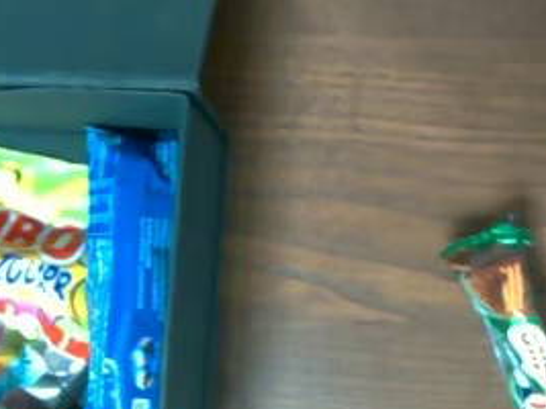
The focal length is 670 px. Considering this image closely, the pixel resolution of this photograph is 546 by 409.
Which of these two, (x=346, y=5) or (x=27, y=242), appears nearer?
(x=27, y=242)

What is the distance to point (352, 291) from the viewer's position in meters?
0.301

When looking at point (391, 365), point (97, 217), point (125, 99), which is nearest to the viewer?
point (125, 99)

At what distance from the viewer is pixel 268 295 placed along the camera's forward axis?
0.304 metres

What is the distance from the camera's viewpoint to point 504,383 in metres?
0.292

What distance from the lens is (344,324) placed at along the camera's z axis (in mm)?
300

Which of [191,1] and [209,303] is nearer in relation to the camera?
[191,1]

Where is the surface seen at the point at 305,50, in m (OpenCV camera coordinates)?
(0.014, -0.071, 0.313)

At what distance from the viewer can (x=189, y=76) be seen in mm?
231

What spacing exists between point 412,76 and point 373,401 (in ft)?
0.481

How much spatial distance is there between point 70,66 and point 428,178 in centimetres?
16.1

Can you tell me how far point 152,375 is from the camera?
26.1cm

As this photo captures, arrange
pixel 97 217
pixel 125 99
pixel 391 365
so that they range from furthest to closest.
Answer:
1. pixel 391 365
2. pixel 97 217
3. pixel 125 99

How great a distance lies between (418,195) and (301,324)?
0.078 m

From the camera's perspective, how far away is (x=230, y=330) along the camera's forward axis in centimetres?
30.4

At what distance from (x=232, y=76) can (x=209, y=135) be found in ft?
0.190

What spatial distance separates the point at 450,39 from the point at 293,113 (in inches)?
3.03

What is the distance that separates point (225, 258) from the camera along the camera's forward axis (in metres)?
0.307

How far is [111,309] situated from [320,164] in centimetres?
11.4

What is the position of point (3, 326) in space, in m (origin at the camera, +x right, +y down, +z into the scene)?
(-0.120, 0.054, 0.284)

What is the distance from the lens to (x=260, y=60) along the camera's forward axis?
1.031ft

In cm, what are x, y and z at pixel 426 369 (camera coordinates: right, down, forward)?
(6.7, 7.3, 29.6)
